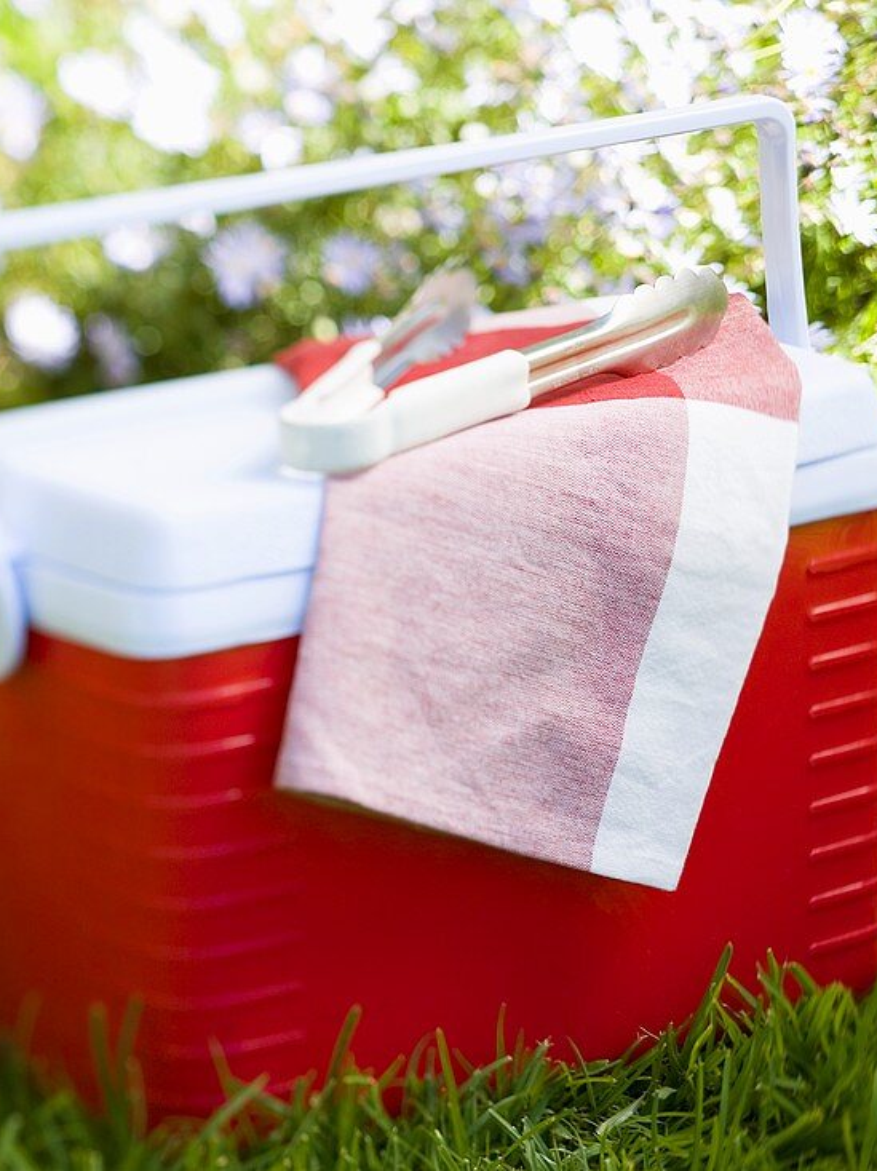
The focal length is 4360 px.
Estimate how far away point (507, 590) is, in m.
1.947
